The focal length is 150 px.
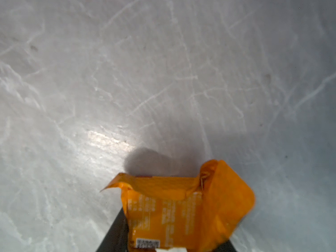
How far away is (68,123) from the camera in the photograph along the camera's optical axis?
0.092 m

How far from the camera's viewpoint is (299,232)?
0.324ft

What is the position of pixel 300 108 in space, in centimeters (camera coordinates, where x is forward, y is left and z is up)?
(8.4, -7.3, 0.9)

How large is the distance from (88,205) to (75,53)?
0.090 metres

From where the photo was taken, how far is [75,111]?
9.0cm

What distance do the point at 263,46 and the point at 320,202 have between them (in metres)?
0.095

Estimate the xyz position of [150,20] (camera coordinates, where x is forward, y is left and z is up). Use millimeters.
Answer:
(79, 9, 52)

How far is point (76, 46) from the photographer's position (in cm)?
8.3

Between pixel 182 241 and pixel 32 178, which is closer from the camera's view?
pixel 182 241

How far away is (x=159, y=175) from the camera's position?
0.095 m

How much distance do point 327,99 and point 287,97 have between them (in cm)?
2.1

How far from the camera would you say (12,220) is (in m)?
0.107

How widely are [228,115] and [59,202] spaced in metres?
0.123

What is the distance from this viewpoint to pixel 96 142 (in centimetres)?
9.3

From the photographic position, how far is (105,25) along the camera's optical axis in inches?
3.15

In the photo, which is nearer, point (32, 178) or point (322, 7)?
point (322, 7)

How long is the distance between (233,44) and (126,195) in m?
0.093

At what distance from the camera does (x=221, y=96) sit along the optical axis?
0.277 ft

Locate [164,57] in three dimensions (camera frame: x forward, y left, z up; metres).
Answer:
(0.082, 0.002, 0.035)

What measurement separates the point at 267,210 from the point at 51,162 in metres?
0.142
